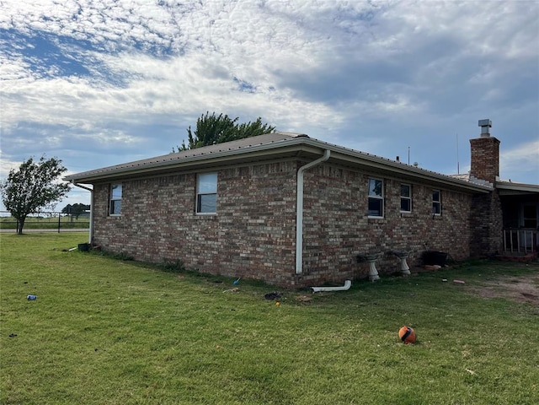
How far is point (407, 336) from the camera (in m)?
4.352
